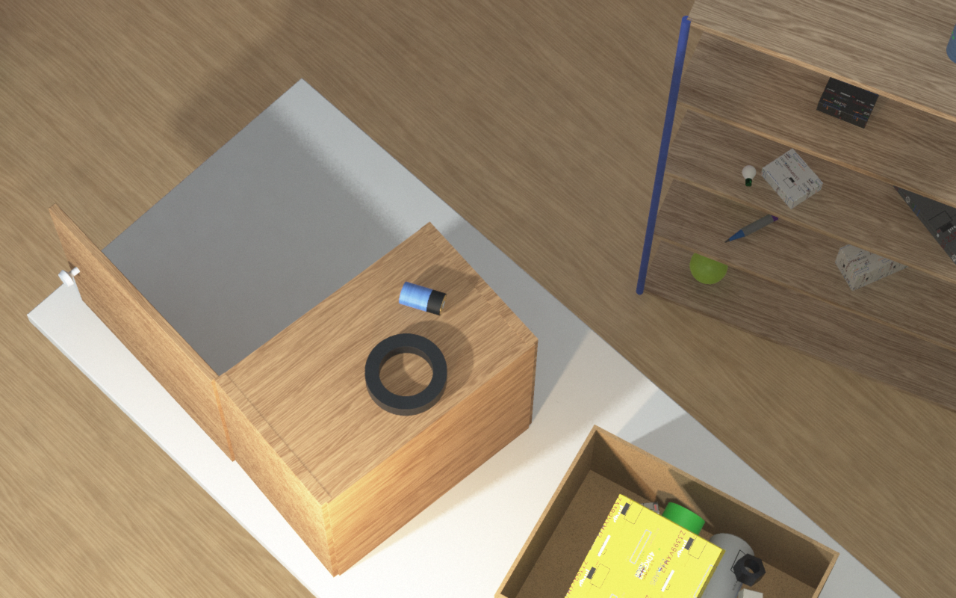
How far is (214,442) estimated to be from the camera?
11.125 feet

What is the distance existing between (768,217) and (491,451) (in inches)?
44.62

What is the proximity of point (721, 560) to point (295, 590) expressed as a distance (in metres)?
1.288

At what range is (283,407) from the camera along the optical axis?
3.078 m

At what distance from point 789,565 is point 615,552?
323 millimetres

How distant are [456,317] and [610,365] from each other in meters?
0.407

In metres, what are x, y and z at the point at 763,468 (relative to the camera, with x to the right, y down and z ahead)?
(0.568, 0.336, 4.370)

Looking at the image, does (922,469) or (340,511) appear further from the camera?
(922,469)

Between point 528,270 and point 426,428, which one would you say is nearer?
point 426,428

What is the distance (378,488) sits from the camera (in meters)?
3.120

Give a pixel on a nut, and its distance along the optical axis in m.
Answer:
(746, 575), 3.166 m

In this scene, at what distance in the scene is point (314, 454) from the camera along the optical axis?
3048 mm

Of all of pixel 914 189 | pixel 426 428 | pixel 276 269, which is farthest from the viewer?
pixel 914 189

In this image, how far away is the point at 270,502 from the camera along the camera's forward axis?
3358mm

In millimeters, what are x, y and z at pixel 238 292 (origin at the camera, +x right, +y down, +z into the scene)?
(-382, -10, 3507)

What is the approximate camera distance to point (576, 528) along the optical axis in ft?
10.960

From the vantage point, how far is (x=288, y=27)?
4.795 m

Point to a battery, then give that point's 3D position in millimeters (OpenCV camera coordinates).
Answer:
(422, 298), at (-79, -1, 3115)

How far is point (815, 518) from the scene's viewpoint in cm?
432.7
